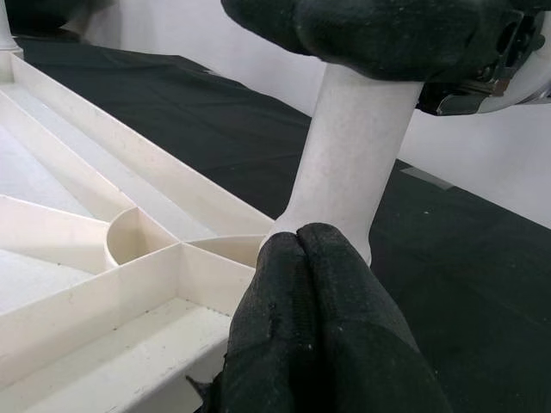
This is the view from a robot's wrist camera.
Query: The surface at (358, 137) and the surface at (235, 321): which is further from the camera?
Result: The surface at (358, 137).
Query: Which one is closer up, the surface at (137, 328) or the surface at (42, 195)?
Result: The surface at (137, 328) is nearer.
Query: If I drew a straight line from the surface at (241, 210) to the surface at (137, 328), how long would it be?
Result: I get 0.08m.
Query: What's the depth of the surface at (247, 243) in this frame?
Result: Approximately 0.16m.
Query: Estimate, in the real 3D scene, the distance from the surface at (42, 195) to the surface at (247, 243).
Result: They're about 0.14m apart.
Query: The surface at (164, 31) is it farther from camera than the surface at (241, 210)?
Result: yes
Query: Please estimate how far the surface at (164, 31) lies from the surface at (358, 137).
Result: Around 0.86m, point to point.
